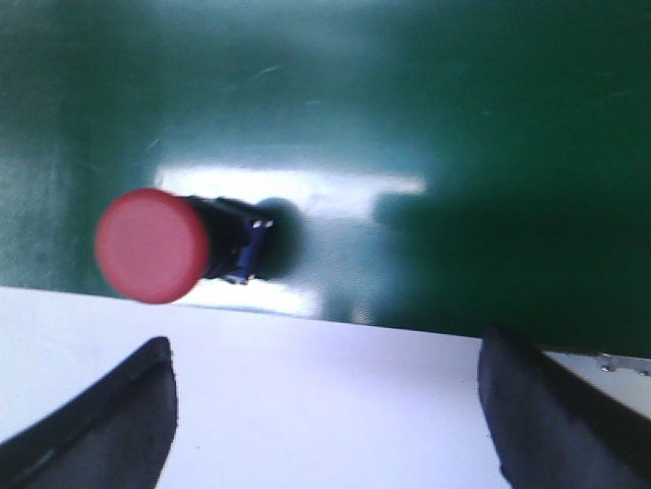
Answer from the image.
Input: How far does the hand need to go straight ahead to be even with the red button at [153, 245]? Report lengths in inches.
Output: ~0.7 in
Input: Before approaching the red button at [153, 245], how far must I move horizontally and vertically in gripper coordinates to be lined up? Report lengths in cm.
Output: Left by 4.5 cm, up by 2.4 cm
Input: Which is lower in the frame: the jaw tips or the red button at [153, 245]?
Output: The jaw tips
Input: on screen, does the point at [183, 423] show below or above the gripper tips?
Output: Below
